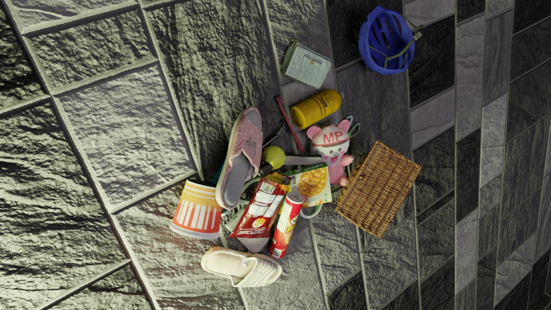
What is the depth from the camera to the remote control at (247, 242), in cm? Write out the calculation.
Edges: (233, 216), (263, 247)
Real size parallel to the image plane ≈ 12.5 cm
Size in the image = √((263 − 233)² + (247 − 216)²) = 43 px
Focal length ≈ 390 px
Distance = focal length × real size ÷ size in the image = 390 × 12.5 ÷ 43 = 113.4 cm
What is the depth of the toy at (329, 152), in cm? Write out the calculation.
Edges: (343, 119), (343, 186)
Real size parallel to the image plane ≈ 20.1 cm
Size in the image = 186 − 119 = 67 px
Distance = focal length × real size ÷ size in the image = 390 × 20.1 ÷ 67 = 117.0 cm
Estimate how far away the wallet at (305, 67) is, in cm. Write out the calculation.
Edges: (284, 55), (326, 76)
Real size parallel to the image plane ≈ 12.7 cm
Size in the image = √((326 − 284)² + (76 − 55)²) = 47 px
Distance = focal length × real size ÷ size in the image = 390 × 12.7 ÷ 47 = 105.4 cm
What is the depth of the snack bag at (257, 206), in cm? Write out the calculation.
Edges: (282, 175), (248, 238)
Real size parallel to the image plane ≈ 19.7 cm
Size in the image = √((282 − 248)² + (238 − 175)²) = 72 px
Distance = focal length × real size ÷ size in the image = 390 × 19.7 ÷ 72 = 106.7 cm
